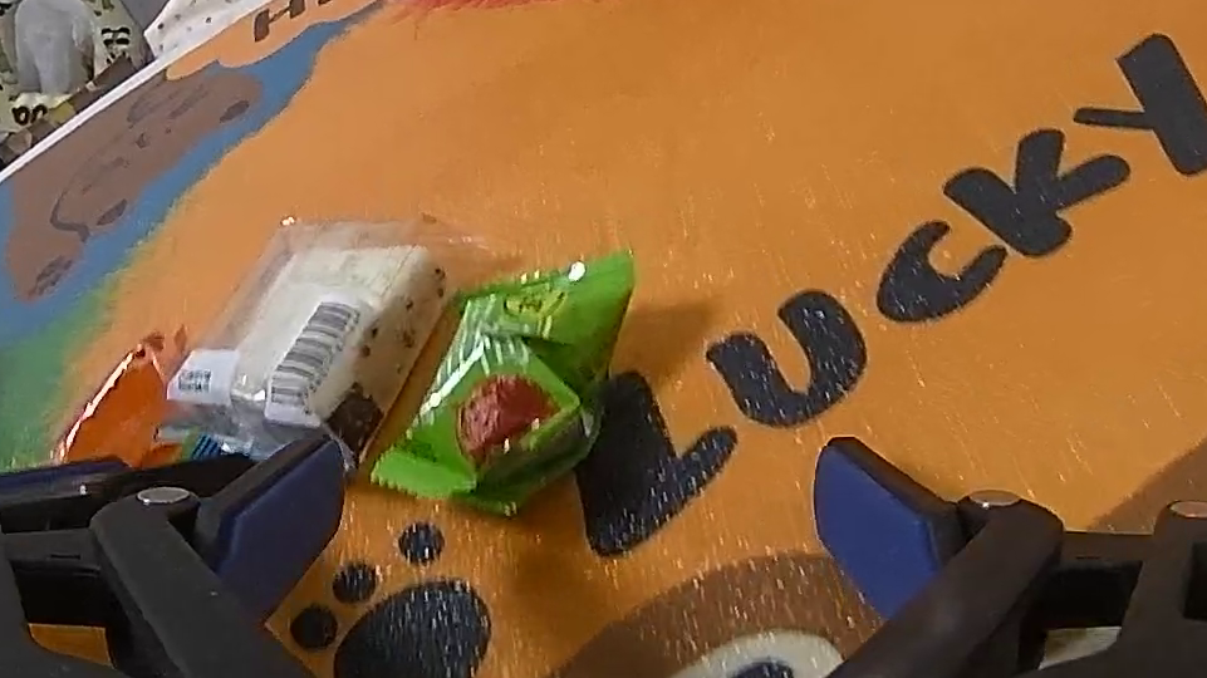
The green packet has a width of 3.3 centimetres.
The object referred to as the green packet is roughly 5.5 centimetres long.
